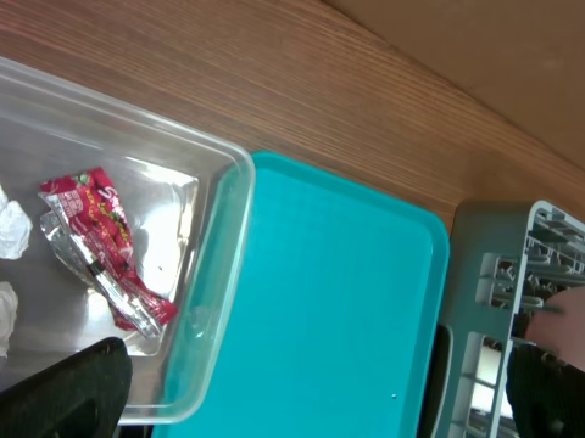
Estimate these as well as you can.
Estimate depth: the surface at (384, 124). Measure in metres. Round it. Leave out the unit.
0.47
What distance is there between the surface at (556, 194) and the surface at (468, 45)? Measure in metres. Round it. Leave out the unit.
0.36
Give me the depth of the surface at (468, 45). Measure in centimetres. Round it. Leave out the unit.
44
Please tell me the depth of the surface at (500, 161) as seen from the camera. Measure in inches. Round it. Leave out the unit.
23
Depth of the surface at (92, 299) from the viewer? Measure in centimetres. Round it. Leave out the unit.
33
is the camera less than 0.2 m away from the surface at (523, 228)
no
